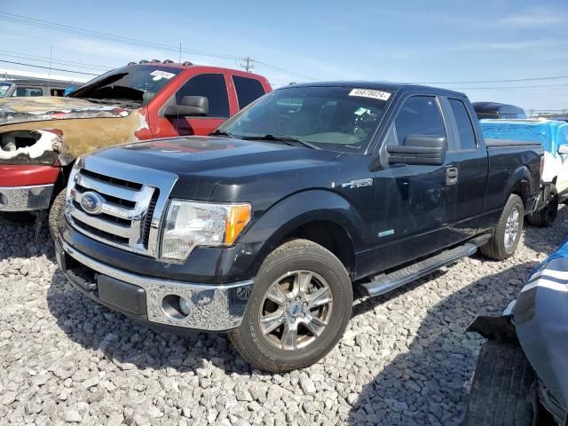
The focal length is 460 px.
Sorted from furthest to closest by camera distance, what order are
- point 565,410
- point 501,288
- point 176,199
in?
point 501,288 → point 176,199 → point 565,410

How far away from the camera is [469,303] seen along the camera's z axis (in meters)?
4.23

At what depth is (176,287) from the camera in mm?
2459

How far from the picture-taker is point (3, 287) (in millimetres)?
4008

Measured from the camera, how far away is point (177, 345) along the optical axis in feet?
10.6

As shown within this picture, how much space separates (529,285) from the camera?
2225 millimetres

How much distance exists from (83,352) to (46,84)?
11942mm

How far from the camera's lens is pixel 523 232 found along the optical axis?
7004 mm

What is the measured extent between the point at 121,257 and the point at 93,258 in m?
0.29

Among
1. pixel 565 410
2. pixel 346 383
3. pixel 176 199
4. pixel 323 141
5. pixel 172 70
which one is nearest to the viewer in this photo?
pixel 565 410

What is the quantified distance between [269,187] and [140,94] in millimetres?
3492

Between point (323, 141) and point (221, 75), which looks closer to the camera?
point (323, 141)

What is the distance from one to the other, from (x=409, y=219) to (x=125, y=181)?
6.89 feet

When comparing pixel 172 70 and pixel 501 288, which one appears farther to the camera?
pixel 172 70

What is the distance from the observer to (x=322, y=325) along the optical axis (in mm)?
3012

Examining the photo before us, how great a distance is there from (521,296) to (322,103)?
7.23 ft

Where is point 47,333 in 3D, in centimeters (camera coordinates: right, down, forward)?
(-170, 86, 333)

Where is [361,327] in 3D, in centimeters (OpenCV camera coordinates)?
(61, 89, 362)

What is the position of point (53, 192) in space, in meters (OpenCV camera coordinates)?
(-2.12, -0.19, 4.26)

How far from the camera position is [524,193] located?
5605 millimetres

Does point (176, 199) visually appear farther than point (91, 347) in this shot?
No

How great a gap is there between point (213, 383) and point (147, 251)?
3.12ft

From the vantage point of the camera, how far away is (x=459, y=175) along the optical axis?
4.12m
